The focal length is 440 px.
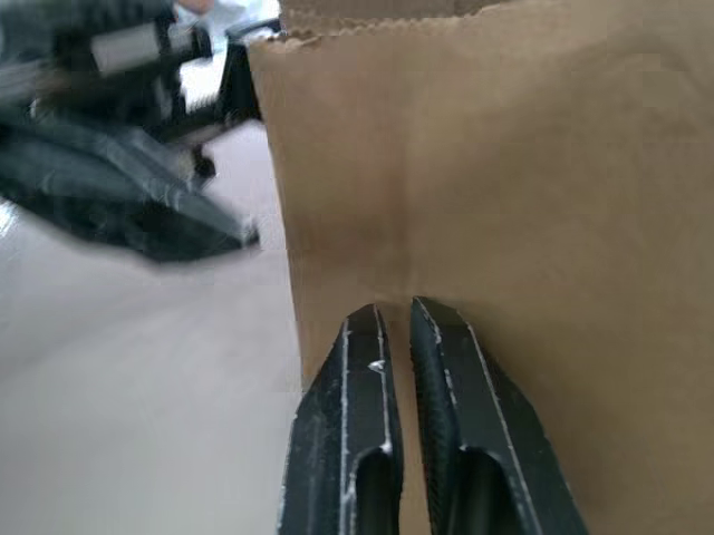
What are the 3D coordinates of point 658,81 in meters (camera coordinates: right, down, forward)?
(0.049, -0.030, 0.069)

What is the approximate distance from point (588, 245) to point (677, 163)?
1.9 centimetres

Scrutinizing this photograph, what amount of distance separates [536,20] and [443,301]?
0.181ft

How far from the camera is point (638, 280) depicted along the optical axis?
0.078m

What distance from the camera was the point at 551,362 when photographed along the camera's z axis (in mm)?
86

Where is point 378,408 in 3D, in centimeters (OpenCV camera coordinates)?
(0.4, 2.0, 6.3)

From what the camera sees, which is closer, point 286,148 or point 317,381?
point 317,381

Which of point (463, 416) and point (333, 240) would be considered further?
point (333, 240)

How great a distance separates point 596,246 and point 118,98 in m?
0.113

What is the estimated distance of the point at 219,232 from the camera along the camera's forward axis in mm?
101

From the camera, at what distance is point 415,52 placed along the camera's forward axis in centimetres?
8.5

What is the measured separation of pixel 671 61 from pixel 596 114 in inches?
0.48

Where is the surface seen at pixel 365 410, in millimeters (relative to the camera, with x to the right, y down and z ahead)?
(2, 20, 63)

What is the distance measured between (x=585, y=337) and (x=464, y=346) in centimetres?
2.7

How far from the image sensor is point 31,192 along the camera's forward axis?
93 mm

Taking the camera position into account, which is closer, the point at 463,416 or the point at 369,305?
the point at 463,416

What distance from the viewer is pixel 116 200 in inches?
3.67

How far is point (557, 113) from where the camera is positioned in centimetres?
7.6

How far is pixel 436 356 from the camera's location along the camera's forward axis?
0.073m

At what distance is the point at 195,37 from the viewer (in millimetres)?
109
